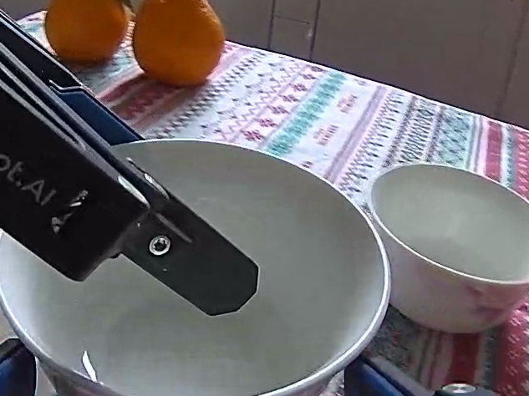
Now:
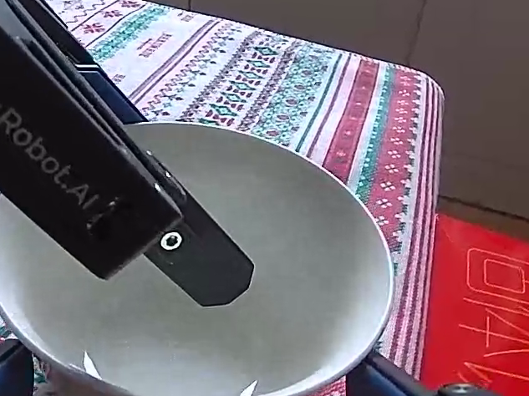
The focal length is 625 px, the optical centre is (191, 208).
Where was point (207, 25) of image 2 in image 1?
[377, 88]
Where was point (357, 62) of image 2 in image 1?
[486, 121]
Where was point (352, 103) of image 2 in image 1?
[488, 151]
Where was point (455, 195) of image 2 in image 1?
out of view
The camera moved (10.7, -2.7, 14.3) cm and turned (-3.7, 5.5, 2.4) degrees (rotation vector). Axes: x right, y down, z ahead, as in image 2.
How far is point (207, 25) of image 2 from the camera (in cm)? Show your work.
Same point in image 1: (377, 88)
Lens distortion: too large to triangulate
Estimated depth ≈ 43.6 cm
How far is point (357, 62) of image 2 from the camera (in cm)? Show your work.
Same point in image 1: (486, 121)
Lens distortion: too large to triangulate
Estimated depth ≈ 41.1 cm
